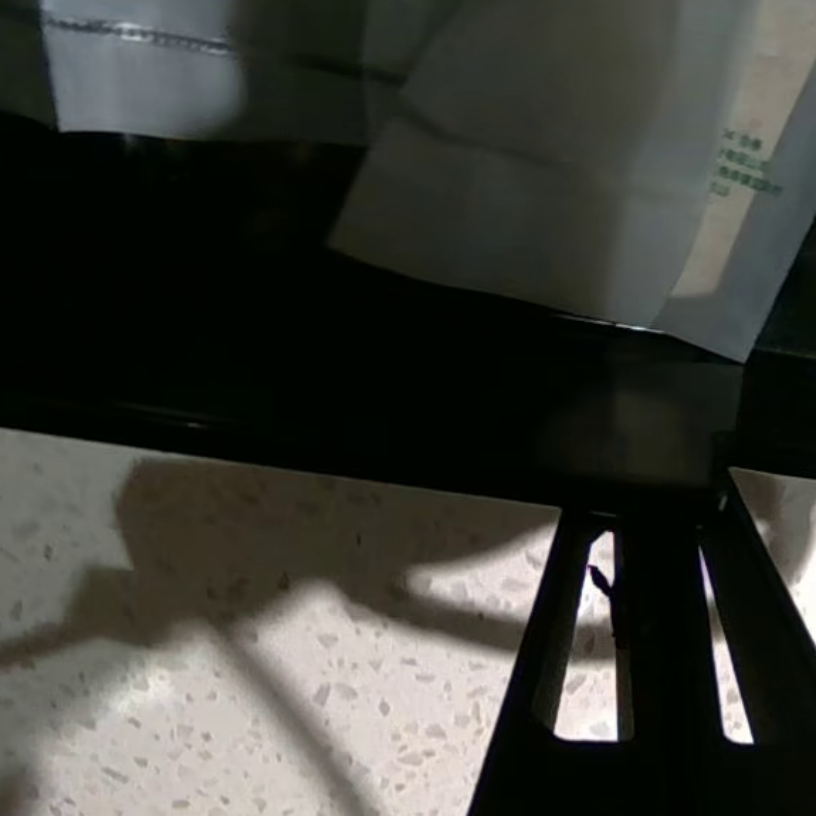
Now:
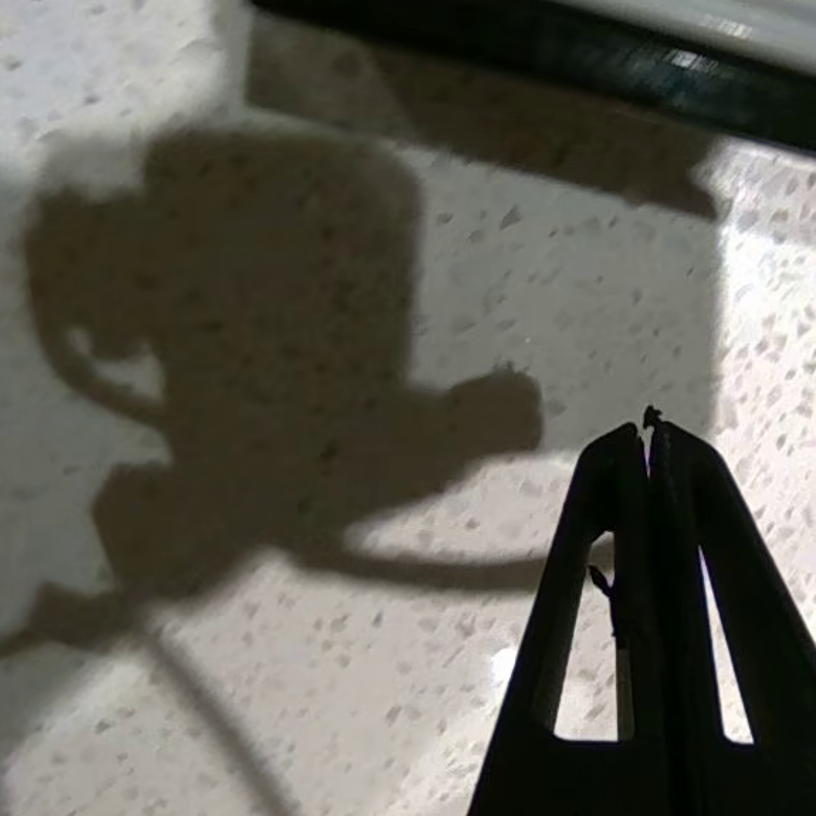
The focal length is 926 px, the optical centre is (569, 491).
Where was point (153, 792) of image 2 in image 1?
[84, 797]
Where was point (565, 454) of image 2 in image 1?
hidden
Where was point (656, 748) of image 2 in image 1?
on the gripper
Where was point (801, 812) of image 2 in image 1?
on the gripper
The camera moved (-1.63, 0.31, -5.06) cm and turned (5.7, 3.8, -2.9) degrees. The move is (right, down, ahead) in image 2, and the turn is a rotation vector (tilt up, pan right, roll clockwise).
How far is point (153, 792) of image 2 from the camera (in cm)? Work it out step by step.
Same point in image 1: (84, 797)
Lens distortion: small
With the camera's turn undone = (84, 797) rotated by (-5.7, -3.8, 2.9) degrees = (-37, 889)
Shift in x = -37 - 153 = -190 px
Pixels from centre = -37 - 569 = -606 px
Depth = (focal length * move right - pixels from centre * move ahead) / shift = (926 * (-1.63) - (-606) * (-5.06)) / (-190) = (-1509.38 - 3066.36) / (-190) = -4575.74 / (-190) = 24.1 cm
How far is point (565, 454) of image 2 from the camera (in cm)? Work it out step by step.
Same point in image 1: hidden, so can't triangulate
Depth: about 20.8 cm
